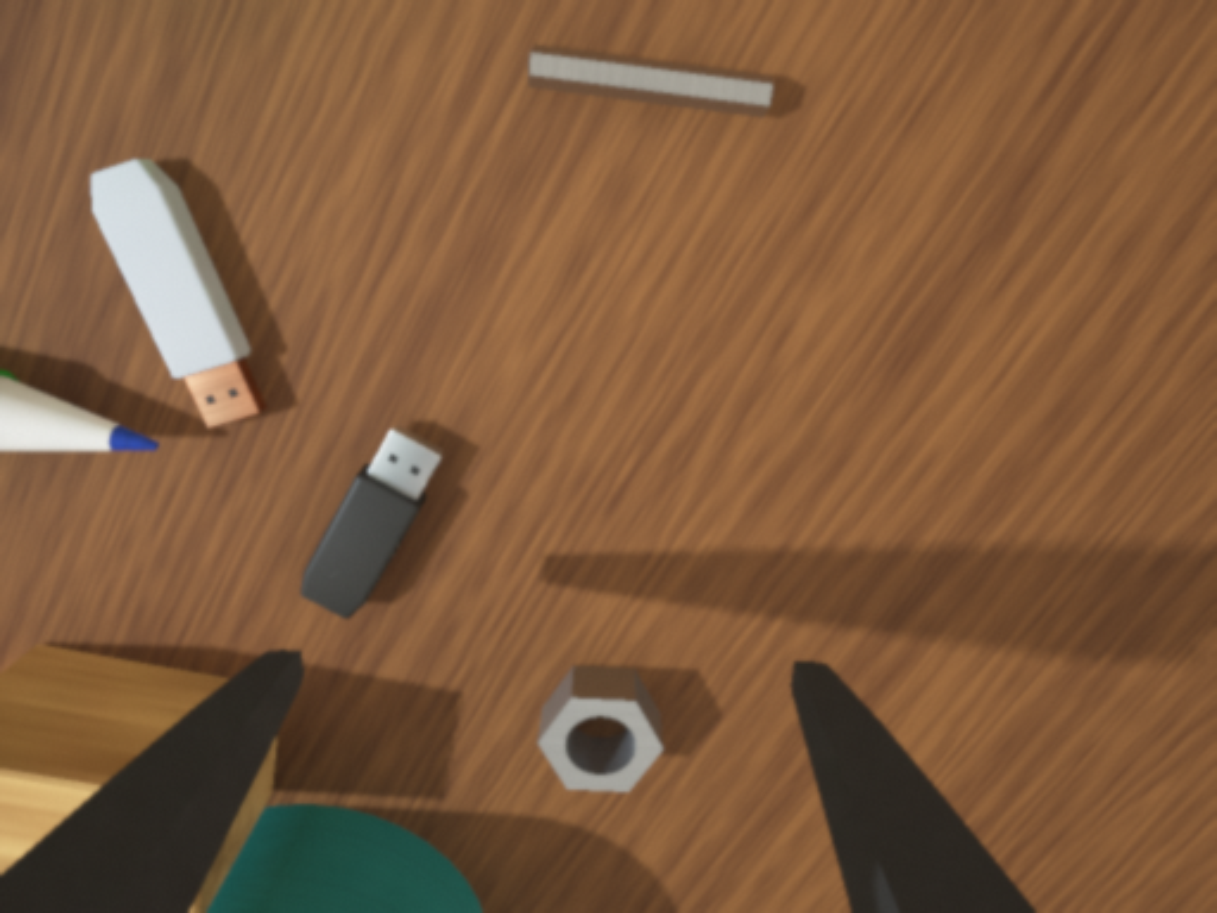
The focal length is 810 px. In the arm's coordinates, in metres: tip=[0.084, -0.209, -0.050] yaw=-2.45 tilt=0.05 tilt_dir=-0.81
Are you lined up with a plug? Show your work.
Plug: pixel (369, 524)
Going straight down, the gripper lands at: (561, 570)
Offset right in the picture ≈ -0.041 m
Offset up in the picture ≈ 0.015 m
Picture right, in the arm's axes = (cos(yaw), sin(yaw)) = (cos(-2.45), sin(-2.45)) = (-0.770, -0.638)
Picture up, in the arm's axes = (-sin(yaw), cos(yaw)) = (0.638, -0.770)
Move = offset right × picture right + offset up × picture up = -0.041 × (-0.770, -0.638) + 0.015 × (0.638, -0.770) = (0.041, 0.015) m
Goal = tip + move = (0.084, -0.209) + (0.041, 0.015) = (0.125, -0.194) m
Distance to move = √(0.041² + 0.015²) = 0.044 m
Lined up (within 0.02 m)? 0.044 ≥ 0.02, so no
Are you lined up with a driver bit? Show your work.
Driver bit: pixel (650, 82)
Going straight down, the gripper lands at: (561, 570)
Offset right in the picture ≈ 0.016 m
Offset up in the picture ≈ 0.105 m
Picture right, in the arm's axes = (cos(yaw), sin(yaw)) = (cos(-2.45), sin(-2.45)) = (-0.770, -0.638)
Picture up, in the arm's axes = (-sin(yaw), cos(yaw)) = (0.638, -0.770)
Move = offset right × picture right + offset up × picture up = 0.016 × (-0.770, -0.638) + 0.105 × (0.638, -0.770) = (0.055, -0.091) m
Goal = tip + move = (0.084, -0.209) + (0.055, -0.091) = (0.139, -0.300) m
Distance to move = √(0.055² + (-0.091)²) = 0.106 m
Lined up (within 0.02 m)? 0.106 ≥ 0.02, so no
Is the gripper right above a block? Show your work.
Block: pixel (89, 738)
Going straight down, the gripper lands at: (561, 570)
Offset right in the picture ≈ -0.097 m
Offset up in the picture ≈ -0.028 m
Picture right, in the arm's axes = (cos(yaw), sin(yaw)) = (cos(-2.45), sin(-2.45)) = (-0.770, -0.638)
Picture up, in the arm's axes = (-sin(yaw), cos(yaw)) = (0.638, -0.770)
Move = offset right × picture right + offset up × picture up = -0.097 × (-0.770, -0.638) + (-0.028) × (0.638, -0.770) = (0.057, 0.083) m
Goal = tip + move = (0.084, -0.209) + (0.057, 0.083) = (0.141, -0.126) m
Distance to move = √(0.057² + 0.083²) = 0.101 m
Lined up (within 0.02 m)? 0.101 ≥ 0.02, so no
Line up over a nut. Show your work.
Nut: pixel (600, 752)
Going straight down, the gripper lands at: (561, 570)
Offset right in the picture ≈ 0.011 m
Offset up in the picture ≈ -0.047 m
Picture right, in the arm's axes = (cos(yaw), sin(yaw)) = (cos(-2.45), sin(-2.45)) = (-0.770, -0.638)
Picture up, in the arm's axes = (-sin(yaw), cos(yaw)) = (0.638, -0.770)
Move = offset right × picture right + offset up × picture up = 0.011 × (-0.770, -0.638) + (-0.047) × (0.638, -0.770) = (-0.038, 0.029) m
Goal = tip + move = (0.084, -0.209) + (-0.038, 0.029) = (0.046, -0.180) m
Distance to move = √((-0.038)² + 0.029²) = 0.048 m
Lined up before the move (within 0.02 m)? 0.048 ≥ 0.02, so no
